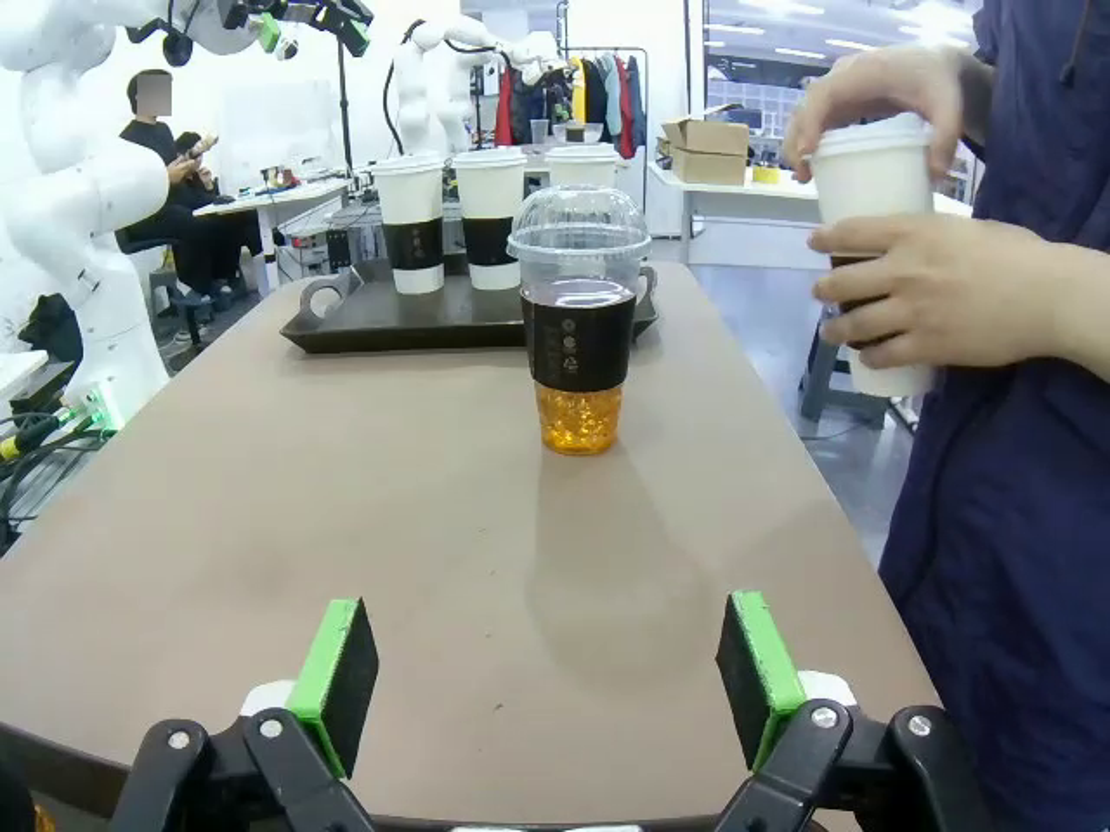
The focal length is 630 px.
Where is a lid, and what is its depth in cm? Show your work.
Position in the image: (568, 224)
Edges: (514, 224), (646, 224)
Span in pixels = 646 − 514 = 132 px
Actual span ≈ 8.0 cm
Depth = focal length × actual span ÷ span in pixels = 630 × 8.0 ÷ 132 = 38.2 cm
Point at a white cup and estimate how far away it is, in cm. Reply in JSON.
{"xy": [576, 163], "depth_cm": 58.8}
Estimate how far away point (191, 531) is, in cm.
36.5
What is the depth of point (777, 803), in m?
0.073
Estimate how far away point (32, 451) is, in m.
0.645
